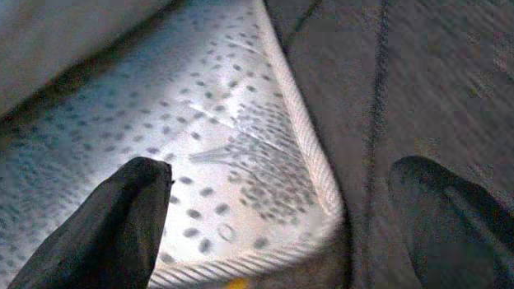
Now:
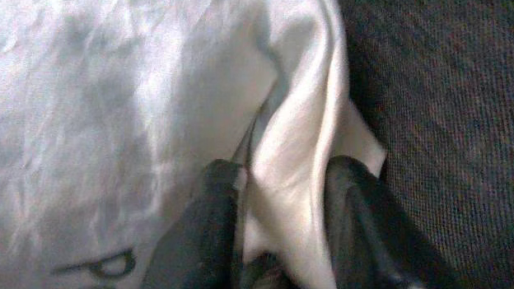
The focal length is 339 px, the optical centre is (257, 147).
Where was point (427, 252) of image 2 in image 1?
on the gripper
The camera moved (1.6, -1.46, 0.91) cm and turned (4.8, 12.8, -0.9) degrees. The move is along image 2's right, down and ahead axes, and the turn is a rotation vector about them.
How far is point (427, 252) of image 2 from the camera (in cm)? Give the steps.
Same point in image 1: it moves with the camera, so can't triangulate
Depth by eye ~ 6.1 cm
